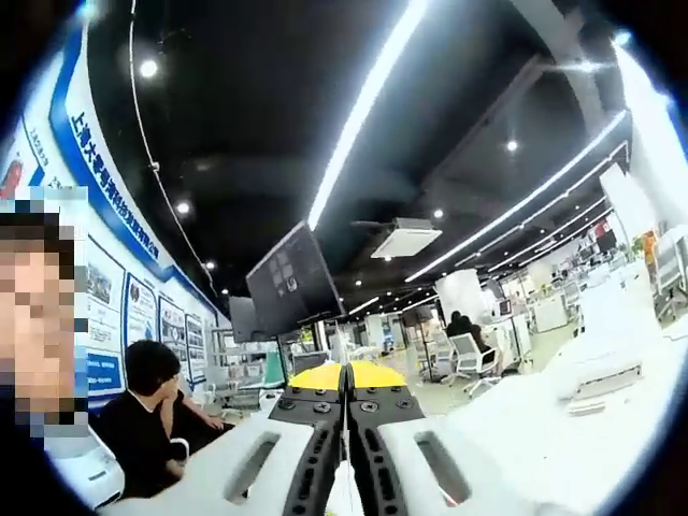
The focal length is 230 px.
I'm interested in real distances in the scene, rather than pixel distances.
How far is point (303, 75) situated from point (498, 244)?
18.594 ft

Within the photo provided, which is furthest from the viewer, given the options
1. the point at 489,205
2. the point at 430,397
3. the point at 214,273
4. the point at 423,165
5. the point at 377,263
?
the point at 377,263

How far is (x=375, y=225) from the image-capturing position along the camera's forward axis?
10.900 feet

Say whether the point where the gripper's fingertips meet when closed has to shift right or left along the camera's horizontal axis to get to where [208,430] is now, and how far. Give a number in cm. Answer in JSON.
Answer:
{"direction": "left", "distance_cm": 95.6}

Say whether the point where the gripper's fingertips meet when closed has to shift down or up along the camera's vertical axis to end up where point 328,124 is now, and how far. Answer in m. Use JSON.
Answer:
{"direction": "up", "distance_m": 1.348}

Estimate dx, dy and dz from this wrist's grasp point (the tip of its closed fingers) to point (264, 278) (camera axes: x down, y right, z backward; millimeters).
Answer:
(26, -381, -872)

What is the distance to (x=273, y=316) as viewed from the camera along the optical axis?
3.260 feet

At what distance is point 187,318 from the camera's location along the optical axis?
9.590 ft

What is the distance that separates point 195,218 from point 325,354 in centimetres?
280.0

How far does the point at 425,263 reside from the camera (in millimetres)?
5104

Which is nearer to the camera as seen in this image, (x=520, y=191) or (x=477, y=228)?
(x=520, y=191)

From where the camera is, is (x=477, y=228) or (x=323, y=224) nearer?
(x=323, y=224)

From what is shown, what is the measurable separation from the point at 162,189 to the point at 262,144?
1.270 metres

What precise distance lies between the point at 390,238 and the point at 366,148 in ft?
4.835

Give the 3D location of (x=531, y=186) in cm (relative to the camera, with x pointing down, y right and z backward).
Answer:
(-135.7, 337.7, -289.4)

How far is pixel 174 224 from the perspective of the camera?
7.791ft

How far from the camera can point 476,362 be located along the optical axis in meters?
2.307

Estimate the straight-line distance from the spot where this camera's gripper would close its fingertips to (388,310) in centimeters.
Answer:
566.7

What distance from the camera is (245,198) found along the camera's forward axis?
98.89 inches

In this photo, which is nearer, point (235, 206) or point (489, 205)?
point (235, 206)

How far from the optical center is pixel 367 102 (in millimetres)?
1262

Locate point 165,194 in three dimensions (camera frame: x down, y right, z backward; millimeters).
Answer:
(-768, -2050, -1892)

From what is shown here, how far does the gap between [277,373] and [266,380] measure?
10.2cm

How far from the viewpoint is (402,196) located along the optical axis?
2.954 metres

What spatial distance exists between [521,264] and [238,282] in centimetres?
774.3

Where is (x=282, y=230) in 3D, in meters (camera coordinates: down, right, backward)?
(-0.452, -0.921, -3.216)

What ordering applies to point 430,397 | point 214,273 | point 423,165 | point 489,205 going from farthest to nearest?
point 214,273 → point 489,205 → point 430,397 → point 423,165
